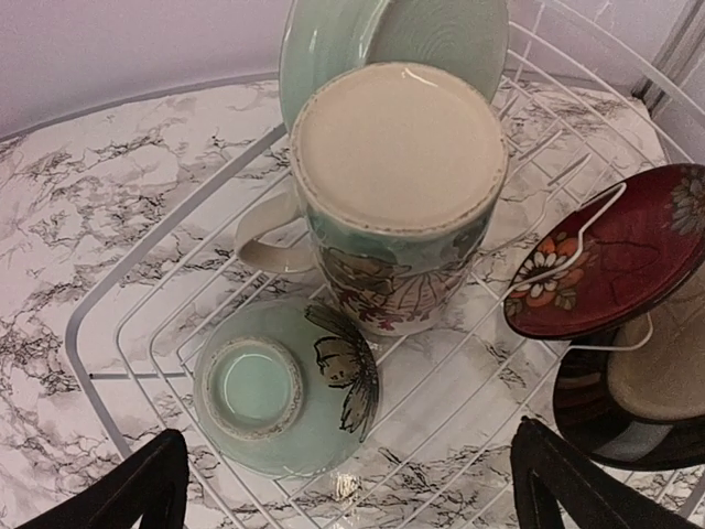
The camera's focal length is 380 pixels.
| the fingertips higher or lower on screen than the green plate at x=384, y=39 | lower |
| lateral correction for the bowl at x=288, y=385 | 1 inch left |
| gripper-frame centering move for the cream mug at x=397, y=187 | 1 inch right, 2 inches up |
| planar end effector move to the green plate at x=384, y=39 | 1 inch right; 4 inches up |
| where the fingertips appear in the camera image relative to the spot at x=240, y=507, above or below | above |
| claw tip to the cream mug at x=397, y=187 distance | 3 inches |
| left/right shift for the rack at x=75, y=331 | 6 inches left |
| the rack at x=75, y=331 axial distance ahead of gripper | 3 inches |
